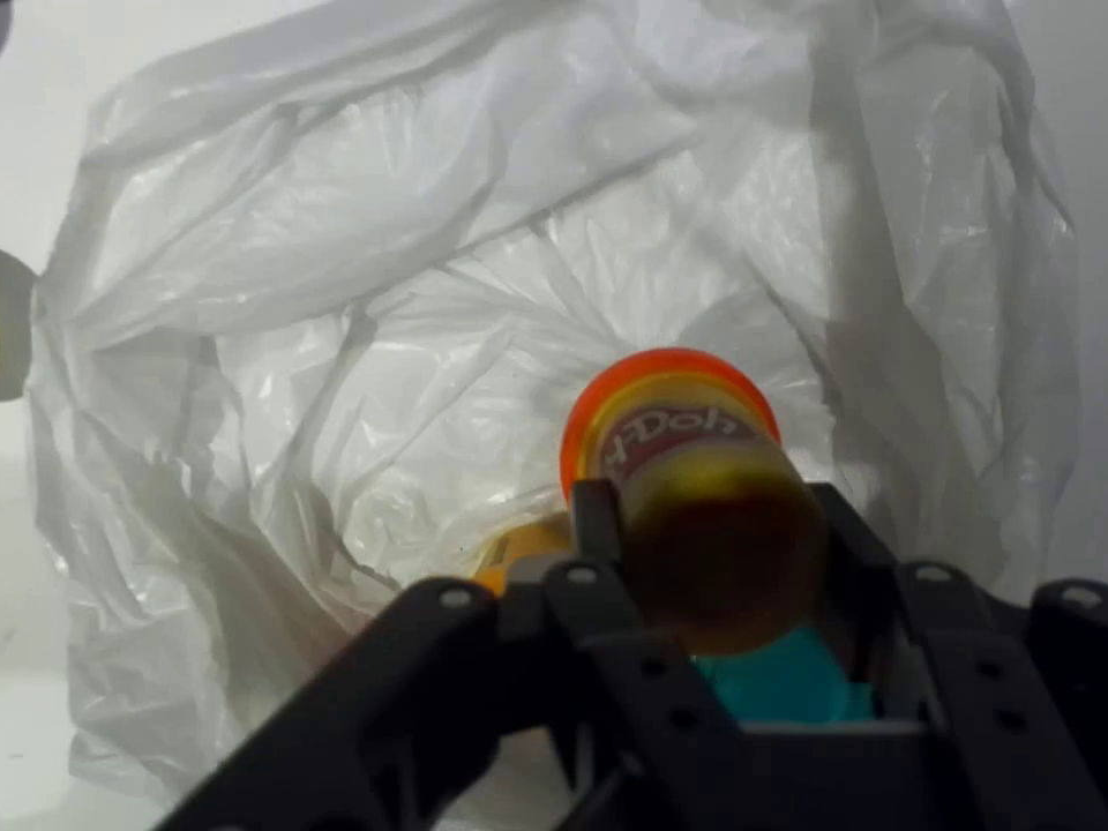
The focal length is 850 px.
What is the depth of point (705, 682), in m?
0.094
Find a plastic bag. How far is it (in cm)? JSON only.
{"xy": [428, 200], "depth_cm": 23.1}
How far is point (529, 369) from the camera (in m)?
0.270
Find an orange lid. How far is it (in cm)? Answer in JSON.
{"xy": [659, 361], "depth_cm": 19.6}
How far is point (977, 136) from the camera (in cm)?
20.4
